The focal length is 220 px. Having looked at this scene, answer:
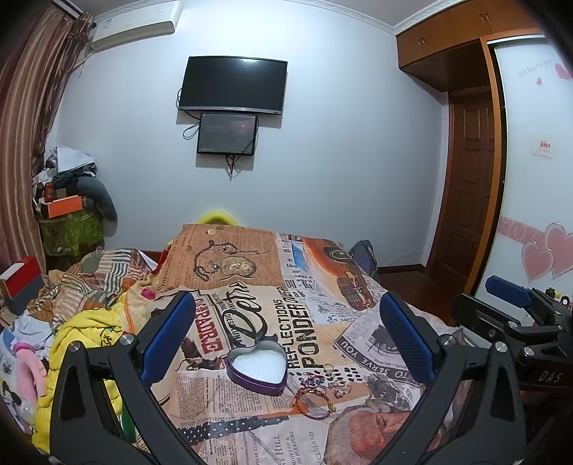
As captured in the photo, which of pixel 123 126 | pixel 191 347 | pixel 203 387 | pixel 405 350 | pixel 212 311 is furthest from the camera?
pixel 123 126

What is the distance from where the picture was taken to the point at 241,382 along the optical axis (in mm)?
275

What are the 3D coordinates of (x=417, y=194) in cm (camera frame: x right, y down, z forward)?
(127.6, -35.3, 187.8)

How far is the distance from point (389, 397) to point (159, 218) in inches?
67.04

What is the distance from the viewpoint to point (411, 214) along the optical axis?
192.8 centimetres

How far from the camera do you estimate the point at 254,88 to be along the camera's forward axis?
128.2 centimetres

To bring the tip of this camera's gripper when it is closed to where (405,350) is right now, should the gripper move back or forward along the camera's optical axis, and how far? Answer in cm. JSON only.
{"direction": "back", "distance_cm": 5.4}

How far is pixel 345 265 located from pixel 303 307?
42.3 centimetres

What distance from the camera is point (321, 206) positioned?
5.613ft

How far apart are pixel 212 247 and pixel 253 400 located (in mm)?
622

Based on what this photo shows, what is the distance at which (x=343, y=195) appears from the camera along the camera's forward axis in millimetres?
1718

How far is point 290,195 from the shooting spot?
1634 millimetres

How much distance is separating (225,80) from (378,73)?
1.312m

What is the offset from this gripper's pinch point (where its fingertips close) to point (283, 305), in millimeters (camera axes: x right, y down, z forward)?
(-10, 140, 362)

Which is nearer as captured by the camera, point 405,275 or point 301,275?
point 301,275

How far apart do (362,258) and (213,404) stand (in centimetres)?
163.3

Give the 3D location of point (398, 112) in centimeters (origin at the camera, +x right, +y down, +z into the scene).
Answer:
(99.9, -106.7, 160.3)

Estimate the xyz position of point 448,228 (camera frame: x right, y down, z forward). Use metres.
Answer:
(1.597, -0.022, 1.768)

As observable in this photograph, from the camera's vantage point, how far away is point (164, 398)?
248 mm

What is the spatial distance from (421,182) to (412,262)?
871 millimetres

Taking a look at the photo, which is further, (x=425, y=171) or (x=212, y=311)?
(x=425, y=171)

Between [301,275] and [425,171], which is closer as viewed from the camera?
[301,275]

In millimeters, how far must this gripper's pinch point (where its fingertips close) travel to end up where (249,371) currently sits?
251

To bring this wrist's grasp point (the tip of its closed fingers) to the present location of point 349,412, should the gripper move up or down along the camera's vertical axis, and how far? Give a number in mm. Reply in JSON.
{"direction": "down", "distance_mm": 245}

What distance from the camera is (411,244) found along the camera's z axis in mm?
2042

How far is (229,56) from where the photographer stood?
3.818 ft

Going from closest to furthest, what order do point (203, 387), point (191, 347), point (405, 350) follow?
point (405, 350) < point (203, 387) < point (191, 347)
